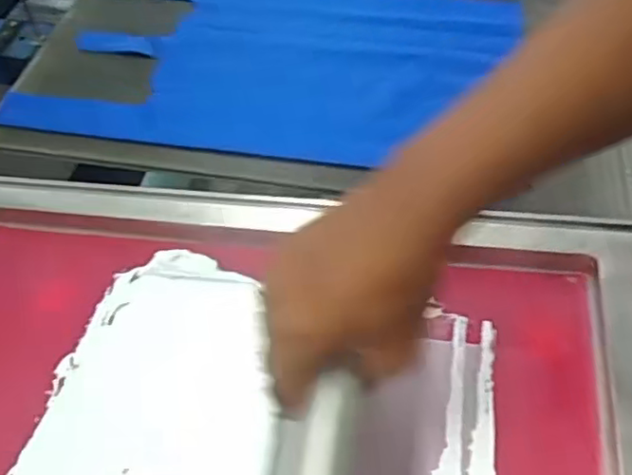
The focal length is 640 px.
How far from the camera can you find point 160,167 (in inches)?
26.22

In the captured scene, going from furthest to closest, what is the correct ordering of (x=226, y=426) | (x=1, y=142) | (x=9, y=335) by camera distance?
(x=1, y=142)
(x=9, y=335)
(x=226, y=426)

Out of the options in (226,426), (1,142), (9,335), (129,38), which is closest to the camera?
(226,426)

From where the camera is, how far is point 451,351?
0.480 meters

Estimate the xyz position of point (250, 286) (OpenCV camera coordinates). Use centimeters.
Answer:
(-5.4, 4.0, 52.6)

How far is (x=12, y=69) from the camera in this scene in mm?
815

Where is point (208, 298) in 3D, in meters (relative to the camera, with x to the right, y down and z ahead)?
(-0.089, 0.051, 0.528)

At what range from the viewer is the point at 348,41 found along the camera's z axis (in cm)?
79.4

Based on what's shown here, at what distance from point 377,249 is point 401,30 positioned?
569 millimetres

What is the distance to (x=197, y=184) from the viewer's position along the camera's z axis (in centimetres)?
65.9

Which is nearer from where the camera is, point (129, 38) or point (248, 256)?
point (248, 256)

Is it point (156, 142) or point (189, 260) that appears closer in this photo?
point (189, 260)

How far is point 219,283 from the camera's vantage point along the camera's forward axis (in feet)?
1.742

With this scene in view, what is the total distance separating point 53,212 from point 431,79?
440 mm

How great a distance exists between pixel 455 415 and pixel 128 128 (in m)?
0.459

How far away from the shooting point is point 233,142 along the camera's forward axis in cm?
69.2

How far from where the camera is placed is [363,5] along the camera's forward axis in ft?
2.779

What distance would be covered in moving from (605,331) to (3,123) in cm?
62.5

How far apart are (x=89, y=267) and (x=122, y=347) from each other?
9.9 cm

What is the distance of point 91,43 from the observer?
2.514 ft

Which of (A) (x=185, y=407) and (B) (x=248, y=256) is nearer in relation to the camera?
(A) (x=185, y=407)

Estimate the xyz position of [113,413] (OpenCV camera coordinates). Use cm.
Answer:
(-15.2, 13.1, 47.8)

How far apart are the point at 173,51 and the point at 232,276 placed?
1.241 ft
